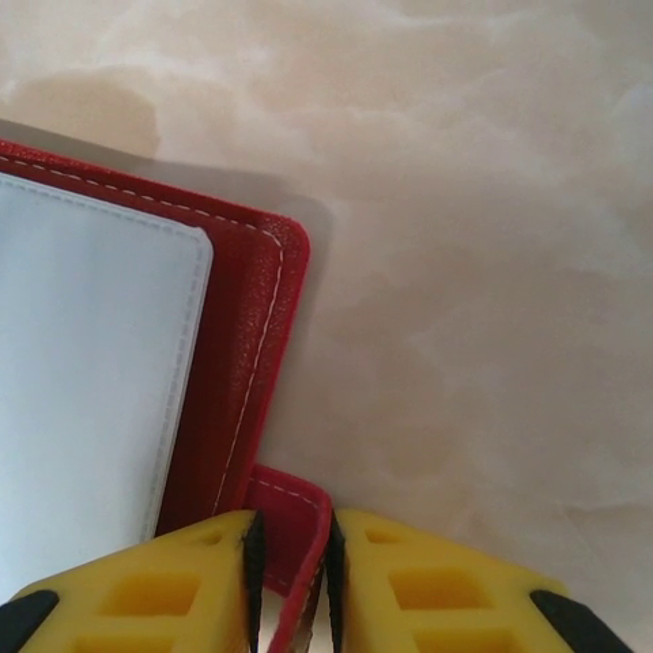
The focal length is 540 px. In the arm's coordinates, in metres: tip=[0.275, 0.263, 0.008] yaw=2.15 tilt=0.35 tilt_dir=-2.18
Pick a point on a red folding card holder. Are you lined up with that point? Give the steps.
Red folding card holder: at (259, 248)
Going straight down, the gripper lands at: (294, 534)
Error right in the image ≈ -0.005 m
Error up in the image ≈ 0.050 m
Image right, in the arm's axes = (cos(yaw), sin(yaw)) = (cos(2.15), sin(2.15)) = (-0.547, 0.837)
Image up, in the arm's axes = (-sin(yaw), cos(yaw)) = (-0.837, -0.547)
Move = error right × image right + error up × image up = -0.005 × (-0.547, 0.837) + 0.050 × (-0.837, -0.547) = (-0.039, -0.032) m
Target = tip + move = (0.275, 0.263) + (-0.039, -0.032) = (0.236, 0.231) m
Distance to move = √((-0.039)² + (-0.032)²) = 0.050 m
Lined up (within 0.02 m)? 0.050 ≥ 0.02, so no
